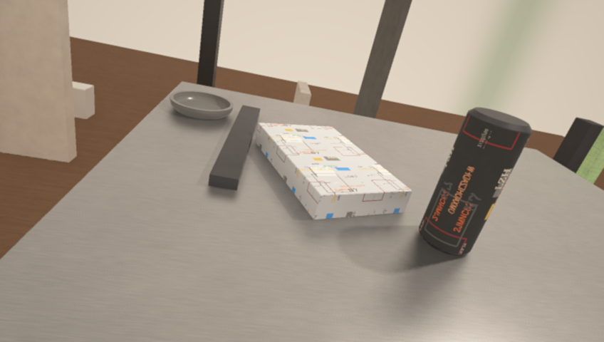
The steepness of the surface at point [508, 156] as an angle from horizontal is 90 deg.
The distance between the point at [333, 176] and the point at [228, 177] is 11 centimeters.
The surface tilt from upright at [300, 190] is 0 deg.
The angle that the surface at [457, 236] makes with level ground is 90 deg.
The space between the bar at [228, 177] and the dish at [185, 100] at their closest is 1 centimeter.
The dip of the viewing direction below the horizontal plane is 25 deg.
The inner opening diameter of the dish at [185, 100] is 9 centimeters.
